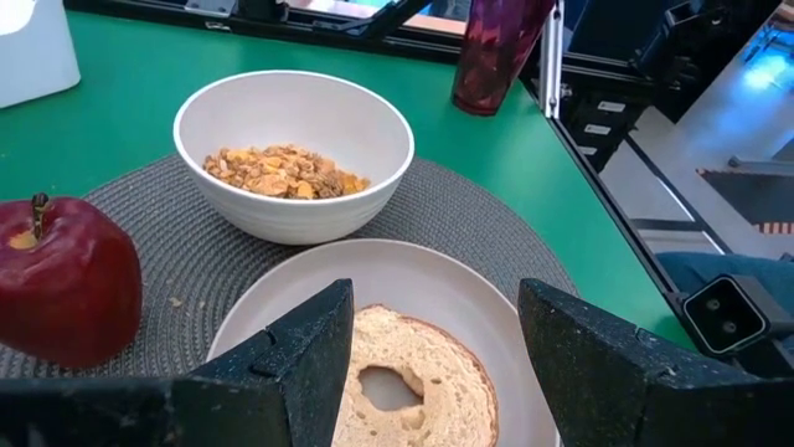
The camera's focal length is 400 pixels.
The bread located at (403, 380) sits 12.6 cm from the gripper's fingertips.
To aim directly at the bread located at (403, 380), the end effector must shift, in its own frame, down.
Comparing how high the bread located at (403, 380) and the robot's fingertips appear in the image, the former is lower.
